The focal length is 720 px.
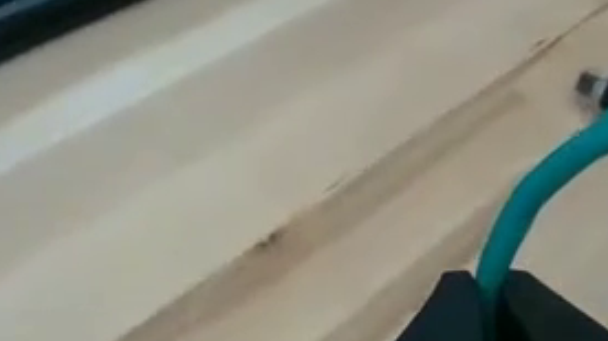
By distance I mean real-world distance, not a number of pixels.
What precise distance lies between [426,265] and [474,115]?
81 mm

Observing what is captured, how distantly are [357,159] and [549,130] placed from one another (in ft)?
0.283

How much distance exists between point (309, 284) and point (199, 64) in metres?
0.121

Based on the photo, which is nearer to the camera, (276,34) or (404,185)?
(404,185)

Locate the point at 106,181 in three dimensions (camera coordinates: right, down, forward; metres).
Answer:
(-0.074, 0.004, 0.286)

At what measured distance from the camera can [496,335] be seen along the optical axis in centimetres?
8.6

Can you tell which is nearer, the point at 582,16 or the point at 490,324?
the point at 490,324

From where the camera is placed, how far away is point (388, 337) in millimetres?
244

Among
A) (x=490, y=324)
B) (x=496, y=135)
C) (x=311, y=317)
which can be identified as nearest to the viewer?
(x=490, y=324)

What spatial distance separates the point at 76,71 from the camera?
1.056ft

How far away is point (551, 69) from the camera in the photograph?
0.325 meters

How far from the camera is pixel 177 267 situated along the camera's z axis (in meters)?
0.263

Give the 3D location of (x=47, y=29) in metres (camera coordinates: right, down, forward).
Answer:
(-0.109, -0.061, 0.330)

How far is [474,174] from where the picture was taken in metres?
0.287

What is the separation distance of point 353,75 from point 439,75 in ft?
0.129

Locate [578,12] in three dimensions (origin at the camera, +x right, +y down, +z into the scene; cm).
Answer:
(14.0, -8.1, 35.0)

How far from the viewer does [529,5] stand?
353mm

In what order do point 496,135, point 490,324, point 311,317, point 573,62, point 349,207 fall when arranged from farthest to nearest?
point 573,62, point 496,135, point 349,207, point 311,317, point 490,324

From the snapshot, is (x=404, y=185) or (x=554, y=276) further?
(x=404, y=185)

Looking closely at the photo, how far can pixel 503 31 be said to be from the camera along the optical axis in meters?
0.340

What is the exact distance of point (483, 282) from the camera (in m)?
0.095

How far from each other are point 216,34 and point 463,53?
0.114 meters

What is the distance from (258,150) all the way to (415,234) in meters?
0.073
